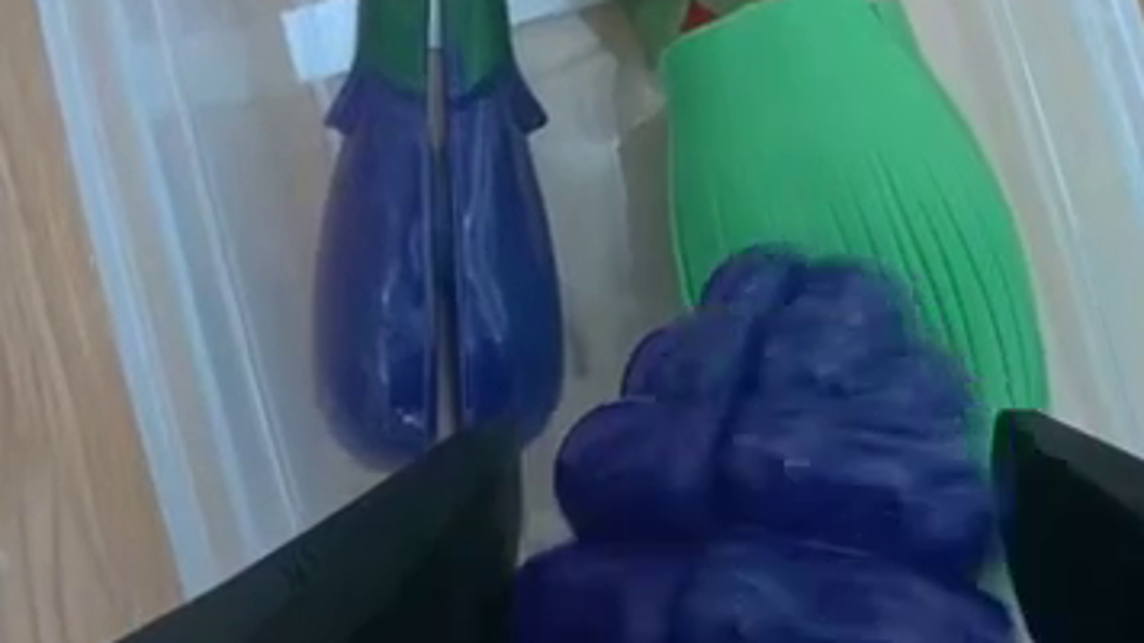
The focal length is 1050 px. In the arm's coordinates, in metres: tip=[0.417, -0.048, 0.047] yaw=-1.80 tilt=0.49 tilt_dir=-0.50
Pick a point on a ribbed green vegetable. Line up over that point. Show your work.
Ribbed green vegetable: at (830, 165)
Spot straight below the gripper: (761, 455)
Error right in the picture ≈ 0.012 m
Error up in the picture ≈ 0.035 m
Picture right, in the arm's axes = (cos(yaw), sin(yaw)) = (cos(-1.80), sin(-1.80)) = (-0.227, -0.974)
Picture up, in the arm's axes = (-sin(yaw), cos(yaw)) = (0.974, -0.227)
Move = error right × picture right + error up × picture up = 0.012 × (-0.227, -0.974) + 0.035 × (0.974, -0.227) = (0.031, -0.020) m
Target = tip + move = (0.417, -0.048) + (0.031, -0.020) = (0.448, -0.068) m
Length of the move = √(0.031² + (-0.020)²) = 0.037 m
Lined up before moving (within 0.02 m)? 0.037 ≥ 0.02, so no
